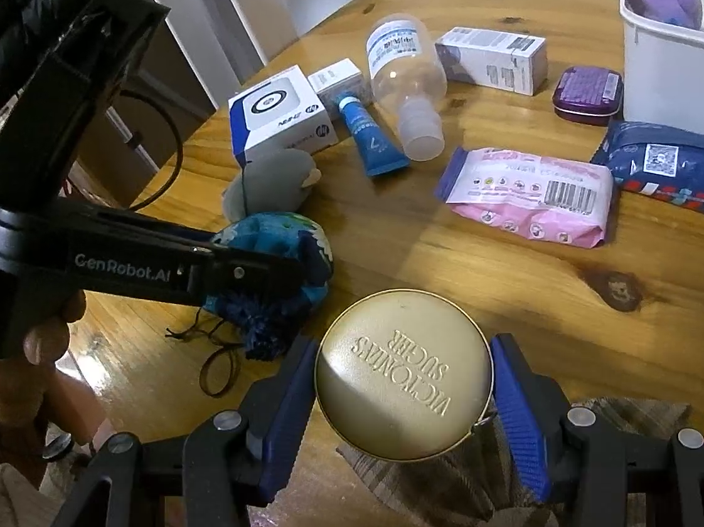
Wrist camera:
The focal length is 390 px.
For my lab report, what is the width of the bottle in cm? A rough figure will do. About 5cm, judging by the image.
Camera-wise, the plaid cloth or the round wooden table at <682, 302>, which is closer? The plaid cloth is nearer the lens.
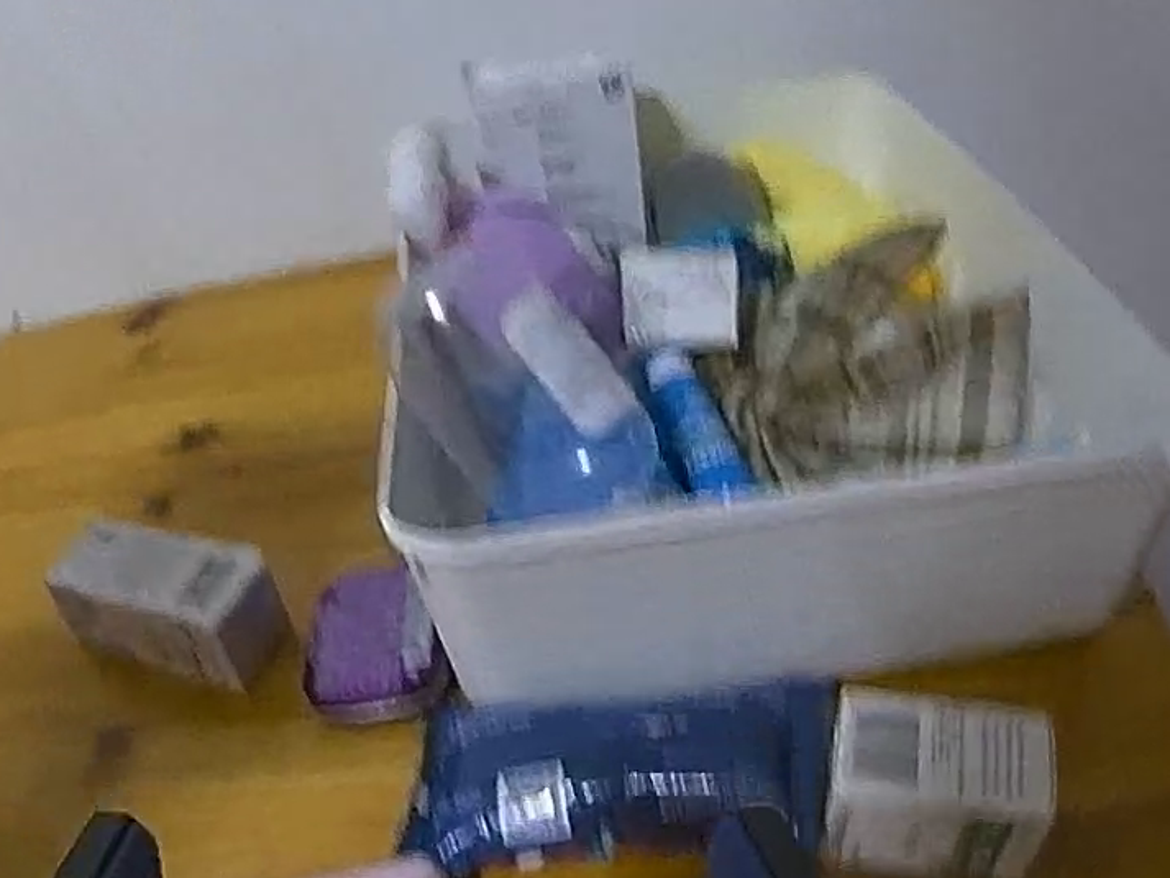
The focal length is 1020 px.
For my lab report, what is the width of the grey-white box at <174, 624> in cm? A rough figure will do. About 5cm, judging by the image.
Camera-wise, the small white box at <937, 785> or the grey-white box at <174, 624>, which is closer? The small white box is nearer the lens.
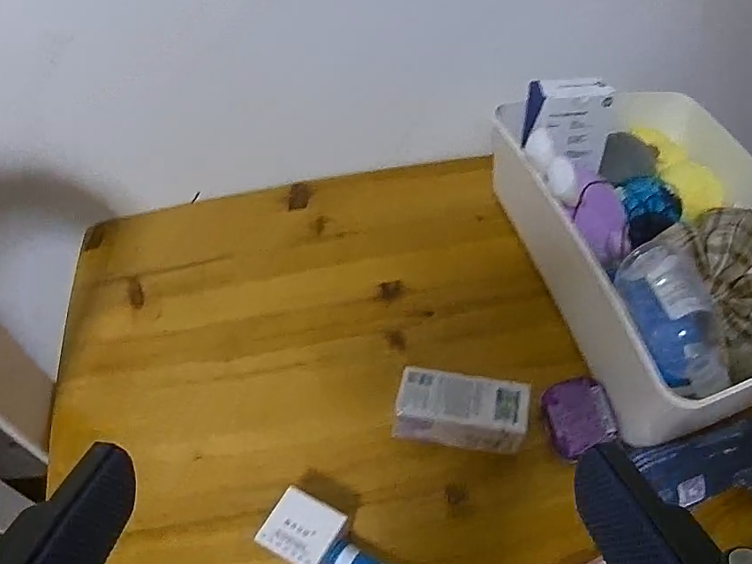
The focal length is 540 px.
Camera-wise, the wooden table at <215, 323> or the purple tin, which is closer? The purple tin is nearer the lens.
